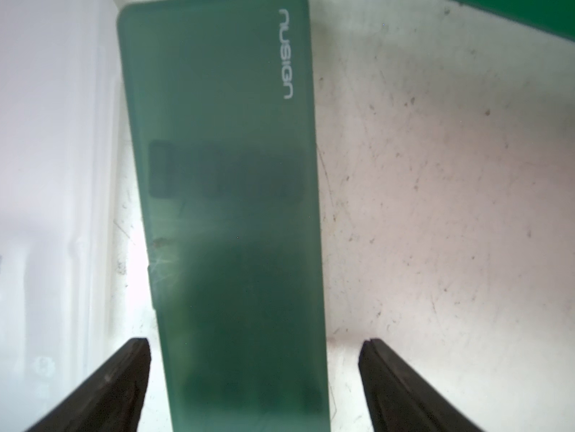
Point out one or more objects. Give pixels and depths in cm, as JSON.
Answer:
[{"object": "dark green pencil case", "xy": [225, 187], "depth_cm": 9.6}]

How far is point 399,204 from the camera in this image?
12.4 centimetres

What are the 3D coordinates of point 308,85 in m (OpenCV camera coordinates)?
(0.008, -0.047, 0.095)

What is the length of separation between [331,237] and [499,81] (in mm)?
100

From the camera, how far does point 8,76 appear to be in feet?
0.32

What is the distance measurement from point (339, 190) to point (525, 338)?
12.2cm

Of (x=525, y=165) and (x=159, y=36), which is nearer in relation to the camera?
(x=159, y=36)

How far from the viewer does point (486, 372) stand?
0.14 m

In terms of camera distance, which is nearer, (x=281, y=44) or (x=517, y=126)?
(x=281, y=44)

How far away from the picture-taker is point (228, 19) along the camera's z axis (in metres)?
0.09

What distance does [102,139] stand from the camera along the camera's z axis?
0.343 ft

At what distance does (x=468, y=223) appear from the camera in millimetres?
128

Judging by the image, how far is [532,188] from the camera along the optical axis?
129mm

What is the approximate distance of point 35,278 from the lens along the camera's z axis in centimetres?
10.6

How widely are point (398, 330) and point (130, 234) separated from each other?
143 millimetres

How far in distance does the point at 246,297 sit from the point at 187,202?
43 millimetres

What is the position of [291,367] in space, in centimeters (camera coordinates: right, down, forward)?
(0.1, 5.9, 10.3)
